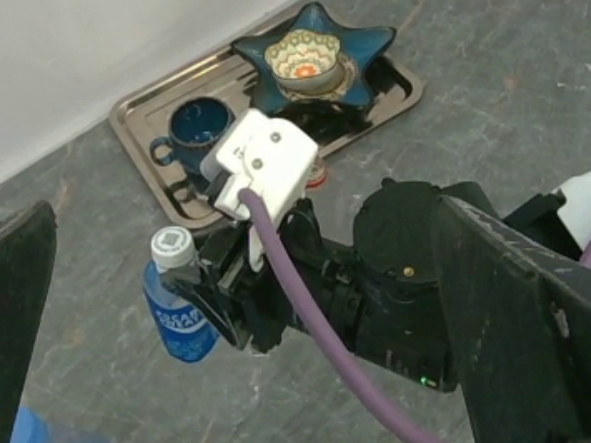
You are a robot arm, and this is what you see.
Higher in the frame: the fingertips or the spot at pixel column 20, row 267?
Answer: The fingertips are higher in the frame.
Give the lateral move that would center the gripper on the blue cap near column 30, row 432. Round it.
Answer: Should be 0.13 metres to the left.
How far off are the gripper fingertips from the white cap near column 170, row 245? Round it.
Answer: 0.30 metres, roughly.
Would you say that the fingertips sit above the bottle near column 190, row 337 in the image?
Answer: Yes.
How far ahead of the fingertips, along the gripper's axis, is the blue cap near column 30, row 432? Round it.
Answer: Still 0.03 metres.
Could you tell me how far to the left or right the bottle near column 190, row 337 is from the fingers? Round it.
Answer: 0.04 metres to the left.
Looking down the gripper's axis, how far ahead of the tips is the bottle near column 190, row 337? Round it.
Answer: About 0.10 metres along the axis.
